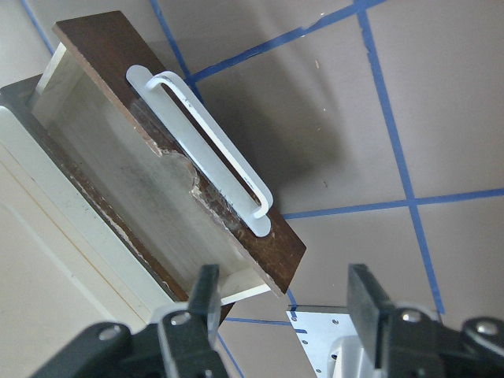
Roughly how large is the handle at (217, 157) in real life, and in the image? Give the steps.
Physical size ≈ 19.1 cm
Opposite edges: (145, 68), (270, 223)
Size in the image = √((270 − 145)² + (223 − 68)²) = 199 px
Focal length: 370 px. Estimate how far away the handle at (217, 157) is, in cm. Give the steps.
Depth = focal length × physical size ÷ size in the image = 370 × 19.1 ÷ 199 = 35.5 cm
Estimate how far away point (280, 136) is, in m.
0.482
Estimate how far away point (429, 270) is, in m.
0.495
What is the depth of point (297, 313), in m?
0.625
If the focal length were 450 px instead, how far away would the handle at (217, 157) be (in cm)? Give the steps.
Depth = focal length × physical size ÷ size in the image = 450 × 19.1 ÷ 199 = 43.2 cm
